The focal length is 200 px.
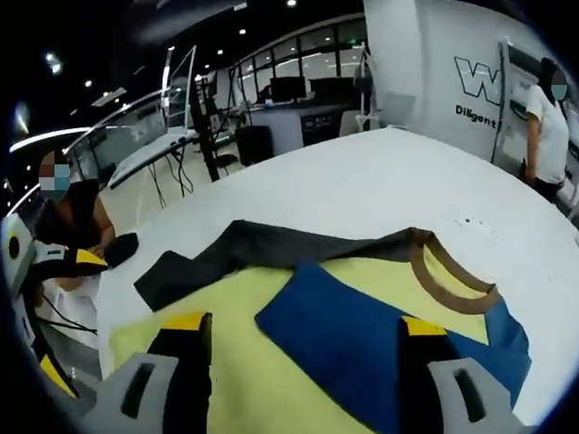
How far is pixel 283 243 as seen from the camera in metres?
0.227

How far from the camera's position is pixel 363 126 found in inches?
78.71

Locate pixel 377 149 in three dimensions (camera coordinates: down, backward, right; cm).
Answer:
(-20.8, -51.9, 26.0)

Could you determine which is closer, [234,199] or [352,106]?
[234,199]

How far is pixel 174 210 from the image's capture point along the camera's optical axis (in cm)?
37.1

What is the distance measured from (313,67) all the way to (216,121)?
2385 millimetres

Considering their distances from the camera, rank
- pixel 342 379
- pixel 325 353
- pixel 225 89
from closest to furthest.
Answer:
pixel 342 379 < pixel 325 353 < pixel 225 89

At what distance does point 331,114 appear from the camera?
6.349ft

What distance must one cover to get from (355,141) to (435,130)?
79.72 inches

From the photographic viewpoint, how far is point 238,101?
16.368ft

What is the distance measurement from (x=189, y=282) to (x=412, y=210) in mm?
340

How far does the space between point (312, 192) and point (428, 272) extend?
0.234m

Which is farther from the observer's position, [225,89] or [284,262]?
[225,89]

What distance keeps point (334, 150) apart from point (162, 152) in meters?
0.462

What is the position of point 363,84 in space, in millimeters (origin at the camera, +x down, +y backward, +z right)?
(-1583, -1791, 834)

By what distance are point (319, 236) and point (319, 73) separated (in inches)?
155.87

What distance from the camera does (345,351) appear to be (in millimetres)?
127

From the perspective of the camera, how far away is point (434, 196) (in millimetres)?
296

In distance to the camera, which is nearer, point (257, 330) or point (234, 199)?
point (257, 330)

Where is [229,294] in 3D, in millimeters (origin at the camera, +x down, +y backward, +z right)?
(82, -191, -65)

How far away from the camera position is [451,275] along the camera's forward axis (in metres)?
0.161

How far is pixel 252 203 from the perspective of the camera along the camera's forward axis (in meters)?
0.340

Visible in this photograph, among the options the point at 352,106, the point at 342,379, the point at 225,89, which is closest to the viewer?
the point at 342,379
